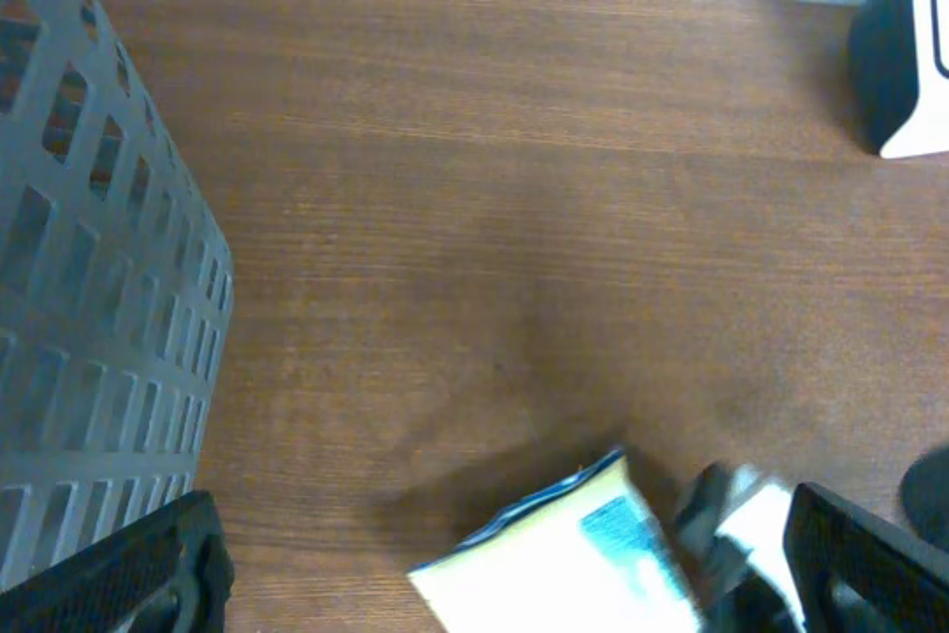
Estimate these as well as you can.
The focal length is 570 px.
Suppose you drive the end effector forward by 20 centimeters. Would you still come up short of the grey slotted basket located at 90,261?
No
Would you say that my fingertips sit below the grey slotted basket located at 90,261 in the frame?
Yes.
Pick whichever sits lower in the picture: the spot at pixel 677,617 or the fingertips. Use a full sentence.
In the picture, the spot at pixel 677,617 appears lower than the fingertips.
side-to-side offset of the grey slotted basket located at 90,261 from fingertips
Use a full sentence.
Seen from the wrist camera, the grey slotted basket located at 90,261 is offset from the fingertips by 0.138 meters to the left.
